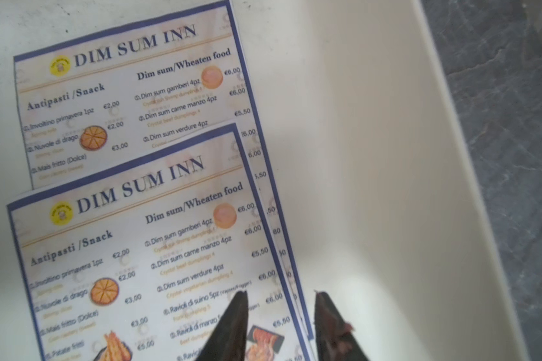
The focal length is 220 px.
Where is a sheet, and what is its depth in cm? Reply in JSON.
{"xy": [142, 242], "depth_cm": 12.2}
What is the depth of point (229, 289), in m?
0.120
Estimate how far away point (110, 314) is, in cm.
11.9
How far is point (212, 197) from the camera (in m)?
0.124
